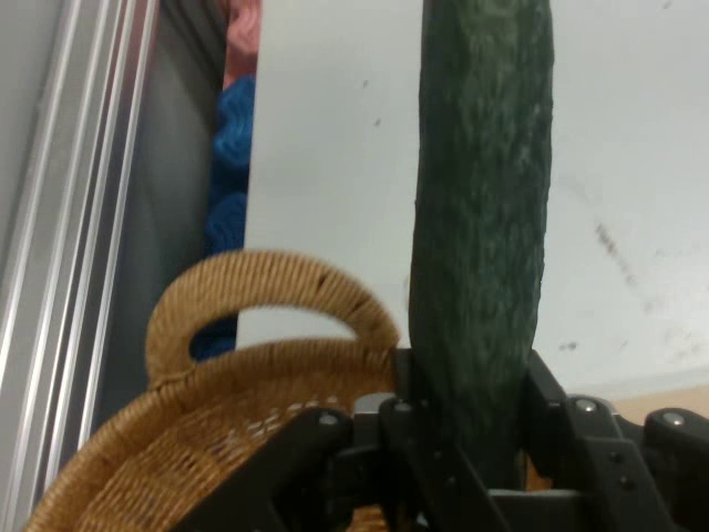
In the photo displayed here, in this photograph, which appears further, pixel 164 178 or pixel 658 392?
pixel 164 178

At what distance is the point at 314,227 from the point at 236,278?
0.576 ft

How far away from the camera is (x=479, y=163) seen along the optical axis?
14.2cm

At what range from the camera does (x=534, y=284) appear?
5.93 inches

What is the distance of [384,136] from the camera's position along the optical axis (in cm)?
44.5

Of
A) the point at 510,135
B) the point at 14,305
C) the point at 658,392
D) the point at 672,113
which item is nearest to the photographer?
the point at 510,135

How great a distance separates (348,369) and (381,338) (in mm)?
29

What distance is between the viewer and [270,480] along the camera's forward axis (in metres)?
0.110

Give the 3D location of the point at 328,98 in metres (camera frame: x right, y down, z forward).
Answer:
(-0.019, -0.117, 0.468)

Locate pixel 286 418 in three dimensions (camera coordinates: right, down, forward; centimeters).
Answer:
(-3.4, 7.5, 32.8)

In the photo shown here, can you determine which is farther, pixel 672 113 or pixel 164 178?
pixel 164 178

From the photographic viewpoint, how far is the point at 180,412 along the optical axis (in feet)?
0.995

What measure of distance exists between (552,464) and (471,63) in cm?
8.5

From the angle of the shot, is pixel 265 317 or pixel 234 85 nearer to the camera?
pixel 265 317

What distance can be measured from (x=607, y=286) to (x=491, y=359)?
0.252 metres

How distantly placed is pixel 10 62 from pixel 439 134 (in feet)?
1.709

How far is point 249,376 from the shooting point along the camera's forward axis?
301 mm

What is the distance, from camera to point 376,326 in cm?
27.3

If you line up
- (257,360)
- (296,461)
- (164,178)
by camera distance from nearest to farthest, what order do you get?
(296,461)
(257,360)
(164,178)

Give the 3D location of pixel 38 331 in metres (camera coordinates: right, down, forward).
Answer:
(-0.226, 0.048, 0.482)

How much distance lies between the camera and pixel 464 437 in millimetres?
152

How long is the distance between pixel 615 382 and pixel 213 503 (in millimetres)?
297

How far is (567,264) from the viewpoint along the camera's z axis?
38.5 centimetres
